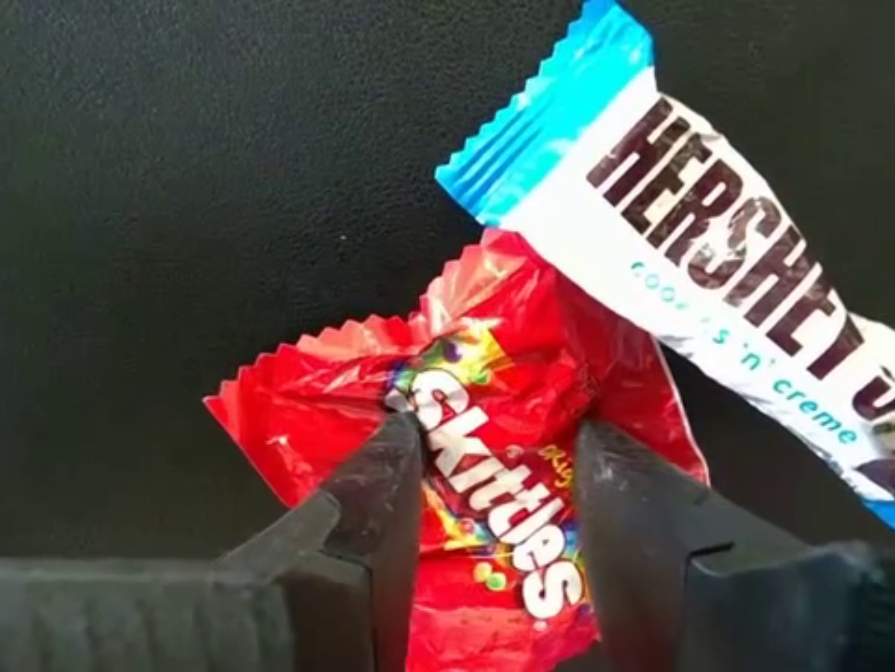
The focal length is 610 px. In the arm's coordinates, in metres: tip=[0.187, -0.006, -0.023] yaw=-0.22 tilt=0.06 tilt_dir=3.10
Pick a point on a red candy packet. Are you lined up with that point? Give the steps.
Red candy packet: at (474, 448)
Spot straight below the gripper: (496, 446)
Gap right in the picture: about -0.003 m
Gap up in the picture: about 0.001 m
Picture right, in the arm's axes = (cos(yaw), sin(yaw)) = (cos(-0.22), sin(-0.22)) = (0.976, -0.218)
Picture up, in the arm's axes = (-sin(yaw), cos(yaw)) = (0.218, 0.976)
Move = gap right * picture right + gap up * picture up = -0.003 * (0.976, -0.218) + 0.001 * (0.218, 0.976) = (-0.003, 0.002) m
Goal = tip + move = (0.187, -0.006) + (-0.003, 0.002) = (0.184, -0.004) m
Length of the move = sqrt((-0.003)^2 + 0.002^2) = 0.004 m
Lined up (within 0.02 m)? 0.004 < 0.02, so yes
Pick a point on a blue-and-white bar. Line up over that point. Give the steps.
Blue-and-white bar: at (772, 301)
Spot straight below the gripper: (496, 446)
Gap right in the picture: about 0.041 m
Gap up in the picture: about 0.030 m
Picture right, in the arm's axes = (cos(yaw), sin(yaw)) = (cos(-0.22), sin(-0.22)) = (0.976, -0.218)
Picture up, in the arm's axes = (-sin(yaw), cos(yaw)) = (0.218, 0.976)
Move = gap right * picture right + gap up * picture up = 0.041 * (0.976, -0.218) + 0.030 * (0.218, 0.976) = (0.047, 0.020) m
Goal = tip + move = (0.187, -0.006) + (0.047, 0.020) = (0.234, 0.014) m
Length of the move = sqrt(0.047^2 + 0.020^2) = 0.051 m
Lined up to begin with (within 0.02 m)? 0.051 >= 0.02, so no
